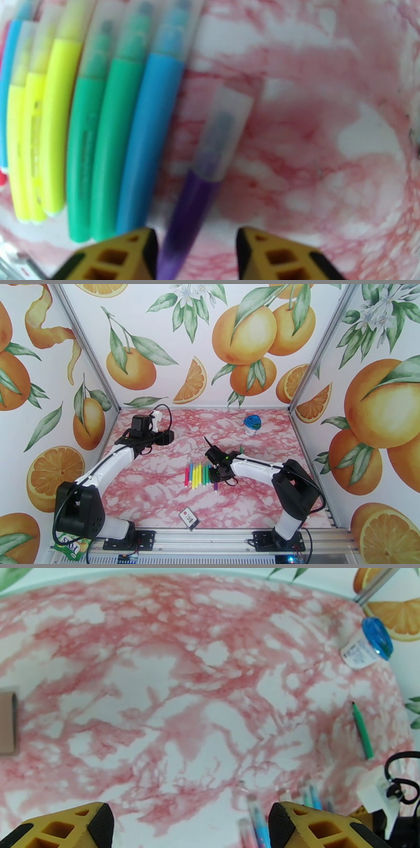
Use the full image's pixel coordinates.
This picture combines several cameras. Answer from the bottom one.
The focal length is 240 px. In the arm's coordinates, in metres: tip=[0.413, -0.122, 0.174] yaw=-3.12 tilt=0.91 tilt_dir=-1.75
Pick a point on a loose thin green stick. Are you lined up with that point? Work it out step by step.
Loose thin green stick: pixel (363, 730)
Where the gripper would land if lowered straight down: (155, 803)
Offset right in the picture ≈ 0.375 m
Offset up in the picture ≈ 0.096 m
Picture right, in the arm's axes = (cos(yaw), sin(yaw)) = (cos(-3.12), sin(-3.12)) = (-1.000, -0.022)
Picture up, in the arm's axes = (-sin(yaw), cos(yaw)) = (0.022, -1.000)
Move = offset right × picture right + offset up × picture up = 0.375 × (-1.000, -0.022) + 0.096 × (0.022, -1.000) = (-0.373, -0.104) m
Goal = tip + move = (0.413, -0.122) + (-0.373, -0.104) = (0.040, -0.226) m
Distance to move = √((-0.373)² + (-0.104)²) = 0.387 m
Lined up (within 0.02 m)? 0.387 ≥ 0.02, so no
